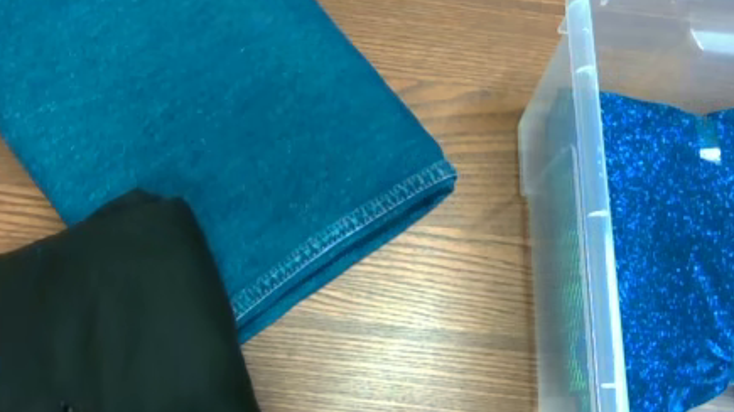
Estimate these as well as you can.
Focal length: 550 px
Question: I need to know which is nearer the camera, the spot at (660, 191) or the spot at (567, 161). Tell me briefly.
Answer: That would be the spot at (567, 161).

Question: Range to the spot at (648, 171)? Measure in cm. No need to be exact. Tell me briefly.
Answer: 37 centimeters from the camera.

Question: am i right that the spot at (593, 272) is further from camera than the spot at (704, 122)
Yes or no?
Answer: no

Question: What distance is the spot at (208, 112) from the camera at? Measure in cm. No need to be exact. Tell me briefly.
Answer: It's about 35 centimeters away.

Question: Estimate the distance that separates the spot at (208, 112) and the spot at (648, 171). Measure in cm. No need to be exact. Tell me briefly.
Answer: Somewhere around 29 centimeters.

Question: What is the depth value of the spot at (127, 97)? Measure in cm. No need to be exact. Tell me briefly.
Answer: Maybe 36 centimeters.

